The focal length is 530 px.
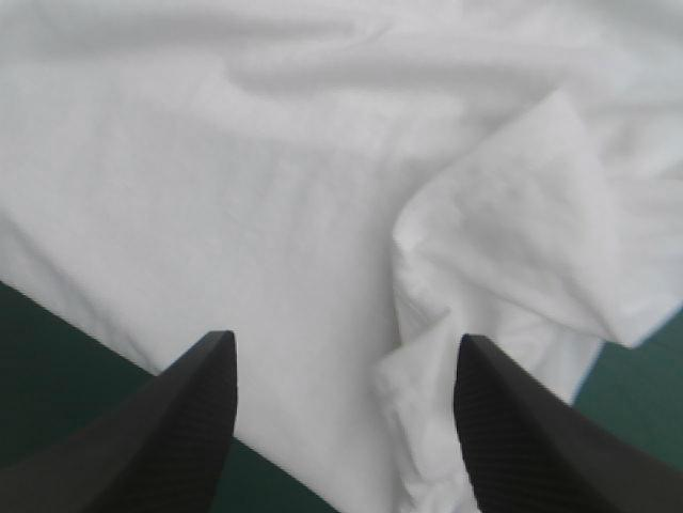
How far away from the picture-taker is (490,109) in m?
0.211

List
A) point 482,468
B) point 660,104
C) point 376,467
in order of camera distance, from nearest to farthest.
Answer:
point 482,468, point 660,104, point 376,467

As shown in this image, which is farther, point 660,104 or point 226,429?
point 660,104

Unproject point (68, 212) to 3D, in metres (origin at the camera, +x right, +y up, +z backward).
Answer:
(-0.132, 0.010, -0.259)

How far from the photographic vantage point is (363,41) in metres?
0.217

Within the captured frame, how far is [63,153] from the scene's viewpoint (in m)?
0.256

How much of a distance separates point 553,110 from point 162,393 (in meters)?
0.174

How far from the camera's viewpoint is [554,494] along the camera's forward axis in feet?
0.234

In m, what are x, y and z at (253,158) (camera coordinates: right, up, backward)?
(-0.039, 0.033, -0.237)

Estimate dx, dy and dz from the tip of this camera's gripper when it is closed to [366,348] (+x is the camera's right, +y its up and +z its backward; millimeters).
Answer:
(10, -21, -115)

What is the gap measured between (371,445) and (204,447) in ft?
0.522

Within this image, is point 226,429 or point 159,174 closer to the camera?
point 226,429

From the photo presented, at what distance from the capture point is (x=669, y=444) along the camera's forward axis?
222 millimetres

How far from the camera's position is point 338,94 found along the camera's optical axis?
223mm

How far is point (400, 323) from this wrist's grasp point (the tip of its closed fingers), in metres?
0.098

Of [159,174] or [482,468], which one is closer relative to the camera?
[482,468]

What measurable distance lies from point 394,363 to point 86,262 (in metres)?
0.160

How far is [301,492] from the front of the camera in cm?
25.7

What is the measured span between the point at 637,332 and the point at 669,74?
9.6cm

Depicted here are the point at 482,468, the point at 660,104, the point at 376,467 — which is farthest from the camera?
the point at 376,467

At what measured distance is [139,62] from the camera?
0.242 m

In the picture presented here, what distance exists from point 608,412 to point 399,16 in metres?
0.186

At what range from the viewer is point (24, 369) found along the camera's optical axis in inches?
11.10

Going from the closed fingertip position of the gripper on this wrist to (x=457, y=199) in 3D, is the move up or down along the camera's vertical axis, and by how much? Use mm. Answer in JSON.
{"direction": "up", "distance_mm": 45}

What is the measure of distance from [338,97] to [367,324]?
0.328 ft

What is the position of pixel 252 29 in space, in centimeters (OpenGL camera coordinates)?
(-3.8, 8.7, -22.7)

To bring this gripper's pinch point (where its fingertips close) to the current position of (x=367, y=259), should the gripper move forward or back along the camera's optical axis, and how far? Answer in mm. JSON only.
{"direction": "forward", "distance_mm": 110}
